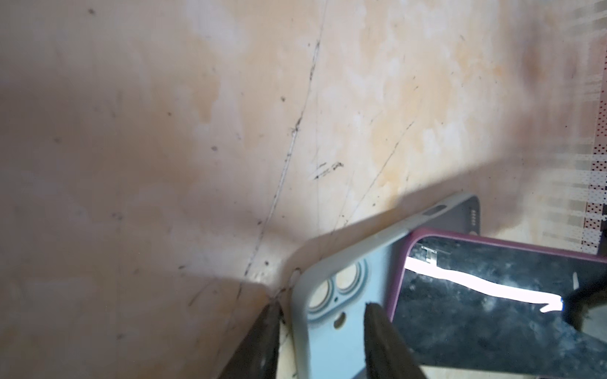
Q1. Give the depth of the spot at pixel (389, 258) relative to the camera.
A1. Depth: 128 millimetres.

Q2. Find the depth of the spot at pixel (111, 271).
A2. Maybe 73 millimetres.

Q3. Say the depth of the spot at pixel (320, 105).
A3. About 101 millimetres from the camera.

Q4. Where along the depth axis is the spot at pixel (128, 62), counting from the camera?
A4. Somewhere near 68 millimetres.

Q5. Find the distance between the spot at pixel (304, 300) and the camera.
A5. I'd estimate 101 millimetres.

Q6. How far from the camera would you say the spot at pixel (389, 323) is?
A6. It's about 80 millimetres away.

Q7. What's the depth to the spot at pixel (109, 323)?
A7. Maybe 74 millimetres.

